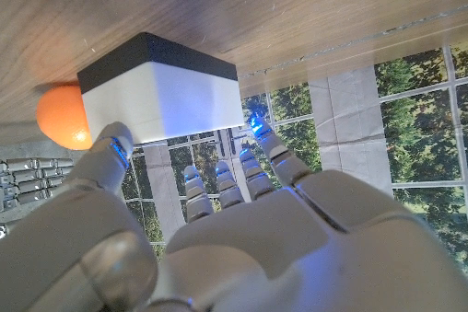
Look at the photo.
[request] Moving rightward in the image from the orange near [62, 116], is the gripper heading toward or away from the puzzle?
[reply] Toward.
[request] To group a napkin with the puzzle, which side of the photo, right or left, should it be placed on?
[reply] Left.
